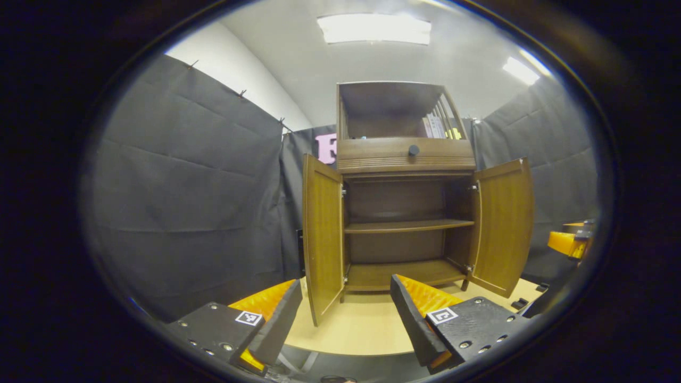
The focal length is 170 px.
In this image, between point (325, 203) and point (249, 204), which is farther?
point (249, 204)

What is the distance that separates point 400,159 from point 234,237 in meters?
1.171

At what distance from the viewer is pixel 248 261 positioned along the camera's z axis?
3.430 feet

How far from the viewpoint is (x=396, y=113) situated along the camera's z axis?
1053 mm

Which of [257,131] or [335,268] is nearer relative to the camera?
[335,268]

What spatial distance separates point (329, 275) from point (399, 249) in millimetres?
587

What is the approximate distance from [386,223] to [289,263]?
1073 mm

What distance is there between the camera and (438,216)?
3.004ft

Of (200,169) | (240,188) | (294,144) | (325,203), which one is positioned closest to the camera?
(325,203)

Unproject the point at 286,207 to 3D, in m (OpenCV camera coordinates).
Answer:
(-0.529, 0.147, 1.632)

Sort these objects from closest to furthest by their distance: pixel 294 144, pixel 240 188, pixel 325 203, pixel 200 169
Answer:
1. pixel 325 203
2. pixel 200 169
3. pixel 240 188
4. pixel 294 144

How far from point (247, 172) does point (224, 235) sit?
63.5 centimetres

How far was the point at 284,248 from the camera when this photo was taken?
1447 mm

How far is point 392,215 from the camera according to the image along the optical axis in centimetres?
97.5

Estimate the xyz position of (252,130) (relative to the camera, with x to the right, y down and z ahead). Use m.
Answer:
(-0.846, -0.711, 1.403)

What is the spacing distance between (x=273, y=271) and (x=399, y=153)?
53.80 inches

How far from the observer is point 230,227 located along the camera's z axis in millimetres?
1001

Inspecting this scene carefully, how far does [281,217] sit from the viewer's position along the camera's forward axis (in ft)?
5.087

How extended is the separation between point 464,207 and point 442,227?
211mm

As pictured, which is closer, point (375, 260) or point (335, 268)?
point (335, 268)

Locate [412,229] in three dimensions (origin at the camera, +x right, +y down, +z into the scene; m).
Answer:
(0.286, 0.156, 0.620)

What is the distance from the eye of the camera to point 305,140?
1.875 meters

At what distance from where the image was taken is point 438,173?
619 millimetres
